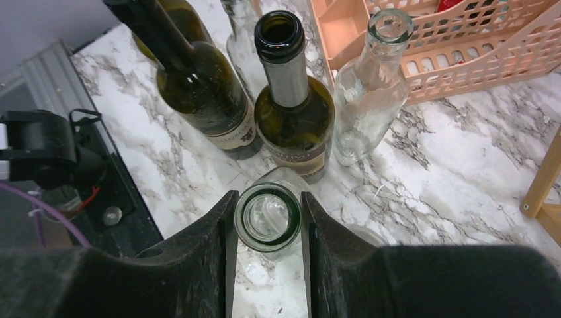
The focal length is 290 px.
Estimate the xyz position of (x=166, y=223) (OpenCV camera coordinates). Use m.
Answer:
(-0.177, 0.096, 0.438)

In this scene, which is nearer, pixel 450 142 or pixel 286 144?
pixel 286 144

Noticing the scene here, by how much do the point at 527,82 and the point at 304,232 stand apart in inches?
19.33

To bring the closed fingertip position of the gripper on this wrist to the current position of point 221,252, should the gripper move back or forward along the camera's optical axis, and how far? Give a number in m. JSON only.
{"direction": "back", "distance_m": 0.049}

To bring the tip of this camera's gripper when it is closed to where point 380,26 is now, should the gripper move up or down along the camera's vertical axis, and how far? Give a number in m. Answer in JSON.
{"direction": "up", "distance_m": 0.107}

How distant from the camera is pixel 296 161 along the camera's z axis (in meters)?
0.284

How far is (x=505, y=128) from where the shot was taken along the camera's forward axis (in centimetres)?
41.0

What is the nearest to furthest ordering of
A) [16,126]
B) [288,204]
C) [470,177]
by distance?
1. [288,204]
2. [16,126]
3. [470,177]

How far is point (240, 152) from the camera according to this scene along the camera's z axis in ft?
1.359

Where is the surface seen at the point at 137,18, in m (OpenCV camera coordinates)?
(-0.095, -0.094, 0.187)

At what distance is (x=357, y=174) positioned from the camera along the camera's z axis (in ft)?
1.378

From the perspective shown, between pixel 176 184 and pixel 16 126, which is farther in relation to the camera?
pixel 176 184

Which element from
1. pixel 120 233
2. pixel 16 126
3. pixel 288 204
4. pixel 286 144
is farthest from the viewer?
pixel 120 233

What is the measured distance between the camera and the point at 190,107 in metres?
0.268

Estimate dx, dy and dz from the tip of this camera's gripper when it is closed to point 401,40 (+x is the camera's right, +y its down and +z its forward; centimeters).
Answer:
(8.1, -9.5, 3.3)

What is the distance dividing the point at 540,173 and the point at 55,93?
777 mm

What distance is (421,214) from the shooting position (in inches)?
15.54

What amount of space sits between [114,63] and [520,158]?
26.96 inches

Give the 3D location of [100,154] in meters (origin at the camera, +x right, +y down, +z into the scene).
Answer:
(-0.301, -0.011, 0.471)

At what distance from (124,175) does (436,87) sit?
0.497 metres

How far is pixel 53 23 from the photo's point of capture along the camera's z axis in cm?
53.4

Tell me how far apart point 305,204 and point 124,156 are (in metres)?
0.448

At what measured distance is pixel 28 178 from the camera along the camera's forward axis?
35.4 cm

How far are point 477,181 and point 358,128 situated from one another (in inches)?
8.99

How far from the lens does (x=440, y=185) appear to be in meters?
0.401

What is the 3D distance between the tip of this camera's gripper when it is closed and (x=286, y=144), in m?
0.106

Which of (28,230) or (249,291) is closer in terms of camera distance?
(249,291)
